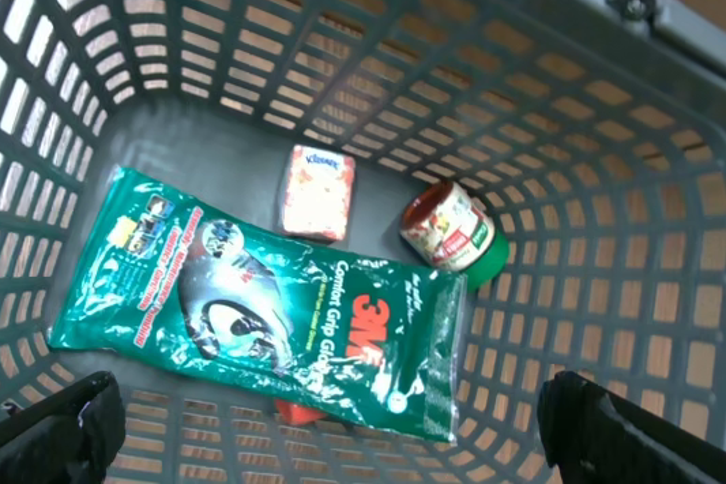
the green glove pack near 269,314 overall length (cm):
29.2
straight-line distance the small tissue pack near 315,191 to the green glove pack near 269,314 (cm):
10.8
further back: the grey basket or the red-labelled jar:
red-labelled jar
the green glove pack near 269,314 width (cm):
11.9
